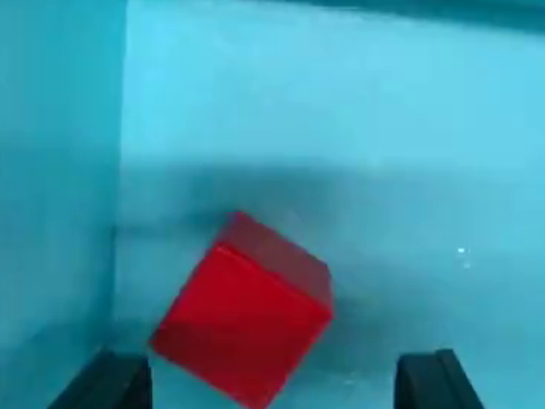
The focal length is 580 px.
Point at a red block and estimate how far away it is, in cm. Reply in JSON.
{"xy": [242, 308], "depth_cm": 19.8}
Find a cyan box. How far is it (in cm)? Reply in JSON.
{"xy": [503, 161], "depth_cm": 24.3}
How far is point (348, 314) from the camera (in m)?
0.254
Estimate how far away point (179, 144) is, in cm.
23.7
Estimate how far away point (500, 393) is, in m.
0.264
